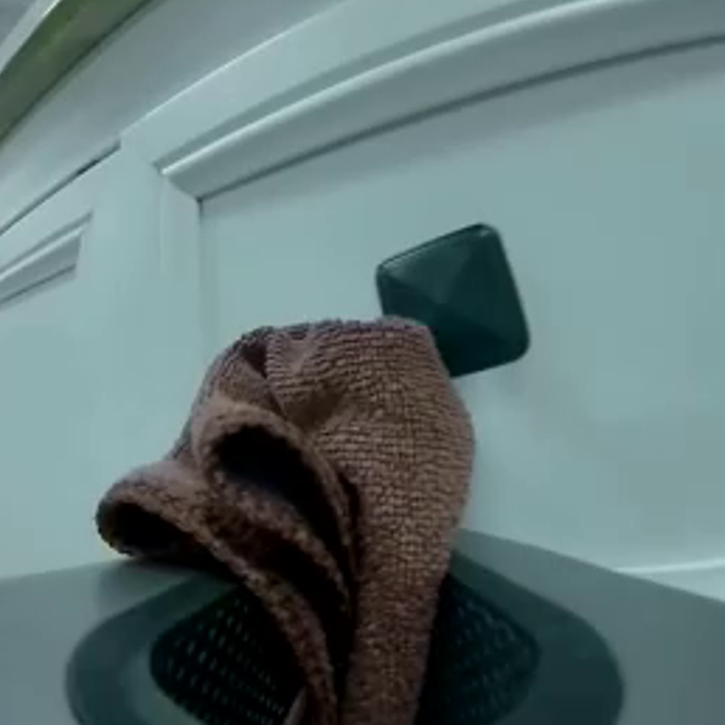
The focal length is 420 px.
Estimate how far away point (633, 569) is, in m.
0.082
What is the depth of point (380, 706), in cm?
6.9
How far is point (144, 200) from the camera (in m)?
0.160
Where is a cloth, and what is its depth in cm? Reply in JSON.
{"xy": [313, 560], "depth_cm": 7.5}
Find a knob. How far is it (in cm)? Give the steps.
Position in the image: (456, 299)
Opposite edges: (430, 239), (475, 372)
Span in pixels = √((475 − 430)² + (372 − 239)²) = 140 px
Physical span ≈ 3.0 cm
Depth = focal length × physical span / span in pixels = 420 × 3.0 / 140 = 9.0 cm
